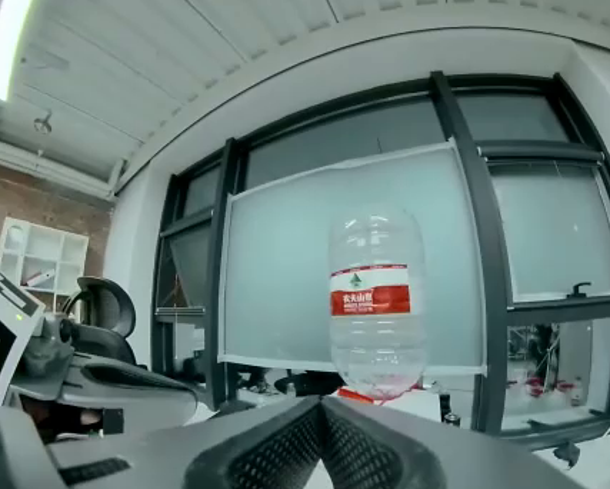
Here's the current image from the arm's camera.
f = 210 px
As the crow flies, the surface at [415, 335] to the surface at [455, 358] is 0.67 m.
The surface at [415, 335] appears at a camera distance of 0.37 m.
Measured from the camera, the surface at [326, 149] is 1.47 m away.
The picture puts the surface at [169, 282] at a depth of 1.89 m.
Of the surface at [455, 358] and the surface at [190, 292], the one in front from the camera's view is the surface at [455, 358].
